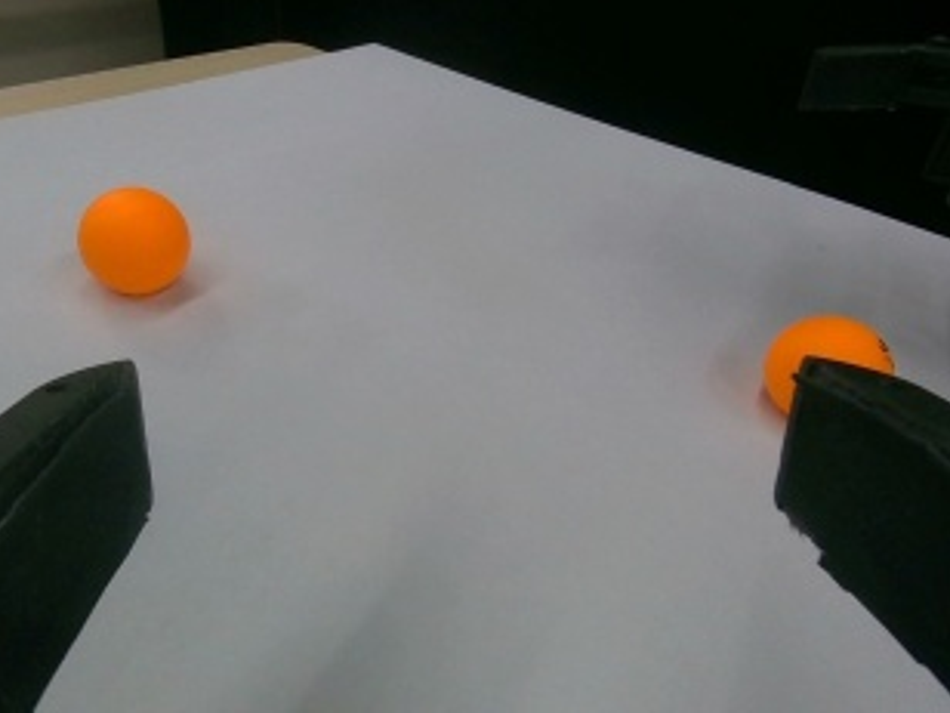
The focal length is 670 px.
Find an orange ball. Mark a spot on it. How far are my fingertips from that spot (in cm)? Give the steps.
Where the fingertips would meet: pixel (452, 387), depth ~ 11.4 cm
Orange ball: pixel (134, 233), depth ~ 23.9 cm
Ahead = object depth - fingertip depth = 23.9 - 11.4 = 12.5 cm
Right of the fingertips ~ -10.3 cm
Down from the fingertips ~ -4.7 cm
Distance = sqrt(ahead**2 + right**2 + down**2) = sqrt(12.5**2 + (-10.3)**2 + (-4.7)**2) = 16.9 cm
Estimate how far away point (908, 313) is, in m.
0.332
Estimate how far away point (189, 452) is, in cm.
20.2
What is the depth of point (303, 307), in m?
0.268
